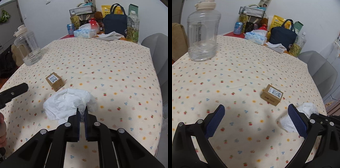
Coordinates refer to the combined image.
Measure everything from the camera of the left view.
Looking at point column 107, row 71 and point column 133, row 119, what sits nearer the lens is point column 133, row 119.
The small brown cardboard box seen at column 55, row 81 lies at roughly nineteen centimetres from the camera.
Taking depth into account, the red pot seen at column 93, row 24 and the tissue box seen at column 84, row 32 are fifteen centimetres apart.
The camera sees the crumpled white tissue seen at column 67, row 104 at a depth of thirteen centimetres.
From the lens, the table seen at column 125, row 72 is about twenty-two centimetres away.
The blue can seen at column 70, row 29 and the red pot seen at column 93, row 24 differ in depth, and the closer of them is the red pot.
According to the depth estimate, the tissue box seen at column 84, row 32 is forty-four centimetres from the camera.
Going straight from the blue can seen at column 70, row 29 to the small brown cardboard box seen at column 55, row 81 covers sixty centimetres.
